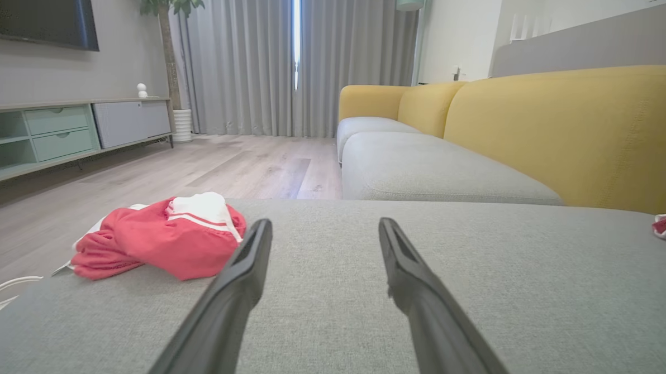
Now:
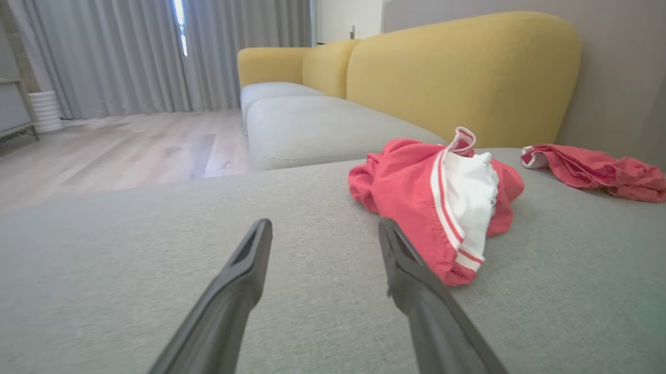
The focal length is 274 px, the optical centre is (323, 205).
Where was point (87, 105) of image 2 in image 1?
[212, 123]
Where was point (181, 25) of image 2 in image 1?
[296, 63]
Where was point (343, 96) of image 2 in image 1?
[441, 135]
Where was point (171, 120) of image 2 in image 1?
[275, 143]
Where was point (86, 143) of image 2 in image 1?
[207, 154]
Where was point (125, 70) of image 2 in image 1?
[246, 97]
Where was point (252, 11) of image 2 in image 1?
[360, 52]
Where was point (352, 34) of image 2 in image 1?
[456, 76]
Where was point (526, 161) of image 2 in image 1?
[659, 230]
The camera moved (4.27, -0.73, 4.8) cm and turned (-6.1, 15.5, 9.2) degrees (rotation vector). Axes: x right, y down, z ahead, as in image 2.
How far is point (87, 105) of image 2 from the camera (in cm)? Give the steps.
In image 1: (212, 123)
Lens distortion: too large to triangulate
Depth by eye ≈ 299.2 cm
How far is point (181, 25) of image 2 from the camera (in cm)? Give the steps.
In image 1: (296, 63)
Lens distortion: small
With the camera's turn undone = (296, 63) rotated by (6.1, -15.5, -9.2) degrees = (183, 23)
Disparity in x = 183 − 181 = 2 px, too small to triangulate
Depth by eye ≈ 296.6 cm
